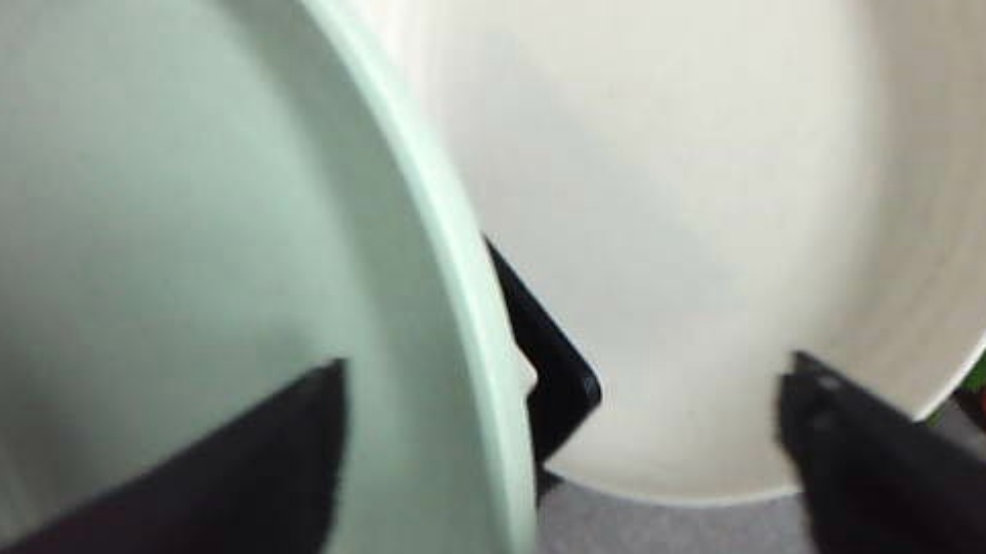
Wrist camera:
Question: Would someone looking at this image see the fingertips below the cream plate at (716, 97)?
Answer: Yes.

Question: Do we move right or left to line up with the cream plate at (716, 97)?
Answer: That's right.

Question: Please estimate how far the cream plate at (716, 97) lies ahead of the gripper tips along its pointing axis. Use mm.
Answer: Close to 116 millimeters.

